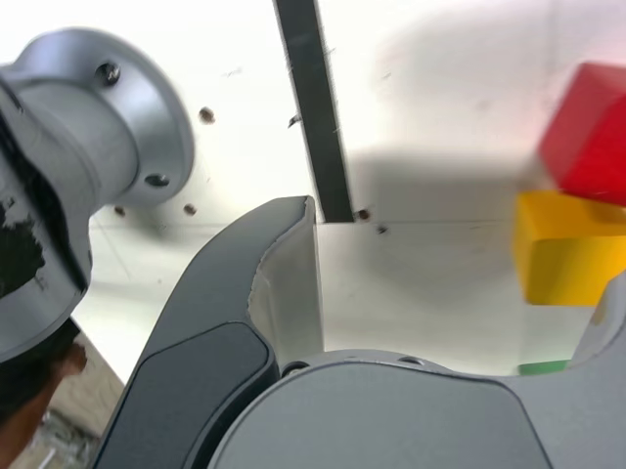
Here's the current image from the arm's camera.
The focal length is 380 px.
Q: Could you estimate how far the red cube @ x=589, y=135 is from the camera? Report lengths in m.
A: 0.135m.
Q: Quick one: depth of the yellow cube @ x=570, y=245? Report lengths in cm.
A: 15.8cm.
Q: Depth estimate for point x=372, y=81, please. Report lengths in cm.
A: 17.7cm.
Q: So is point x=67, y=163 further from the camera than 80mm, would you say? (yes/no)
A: Yes.
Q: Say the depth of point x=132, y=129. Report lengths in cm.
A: 19.9cm.
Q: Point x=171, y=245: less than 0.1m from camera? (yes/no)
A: No.
